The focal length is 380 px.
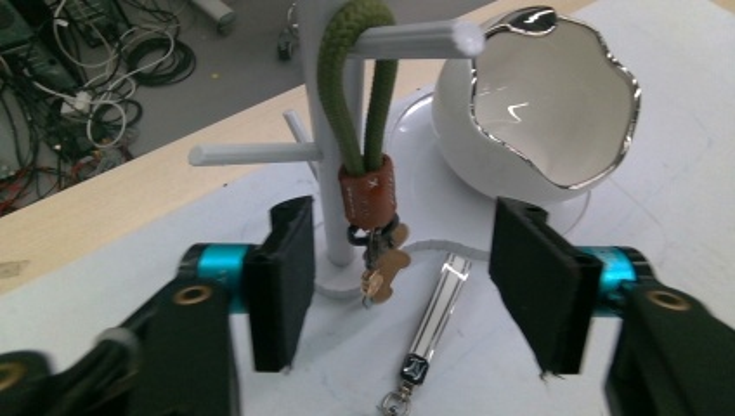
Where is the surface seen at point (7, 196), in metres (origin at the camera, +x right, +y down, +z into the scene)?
(-0.964, -0.030, 1.001)

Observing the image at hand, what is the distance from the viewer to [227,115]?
1.186 metres

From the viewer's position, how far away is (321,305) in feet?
0.847

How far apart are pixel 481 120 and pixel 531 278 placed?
0.232m

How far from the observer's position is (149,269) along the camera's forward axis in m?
0.268

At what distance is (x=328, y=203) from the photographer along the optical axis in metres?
0.188

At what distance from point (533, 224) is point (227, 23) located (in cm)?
155.6

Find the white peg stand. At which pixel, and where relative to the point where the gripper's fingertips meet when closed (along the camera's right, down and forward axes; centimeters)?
[325, 174], offset (-2.8, -2.2, 5.0)

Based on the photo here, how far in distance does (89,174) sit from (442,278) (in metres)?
1.151

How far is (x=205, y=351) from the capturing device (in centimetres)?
5.5

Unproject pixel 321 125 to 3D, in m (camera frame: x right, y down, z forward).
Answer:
(-0.017, -0.031, 0.140)

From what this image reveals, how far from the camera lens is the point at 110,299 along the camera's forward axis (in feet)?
0.841

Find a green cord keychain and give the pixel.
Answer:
[351,96]

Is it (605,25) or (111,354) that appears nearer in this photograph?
(111,354)

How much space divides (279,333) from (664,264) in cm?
31.9

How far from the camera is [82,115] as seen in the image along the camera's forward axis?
3.715 ft

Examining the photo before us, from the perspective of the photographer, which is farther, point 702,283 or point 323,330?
point 702,283

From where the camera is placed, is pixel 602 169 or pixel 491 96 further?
pixel 491 96

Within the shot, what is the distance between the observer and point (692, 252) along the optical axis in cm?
29.0
